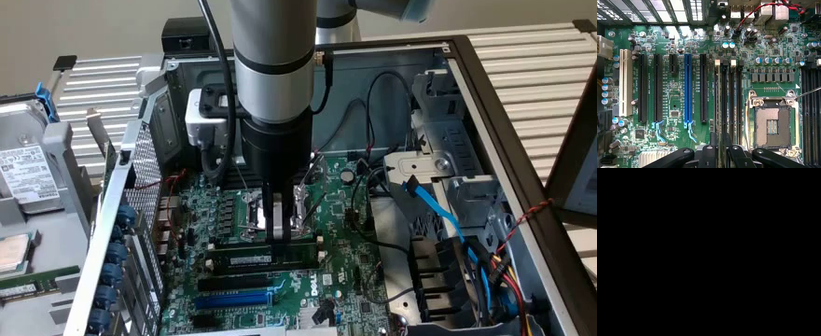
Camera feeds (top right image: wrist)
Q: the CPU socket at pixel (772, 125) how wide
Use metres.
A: 0.049
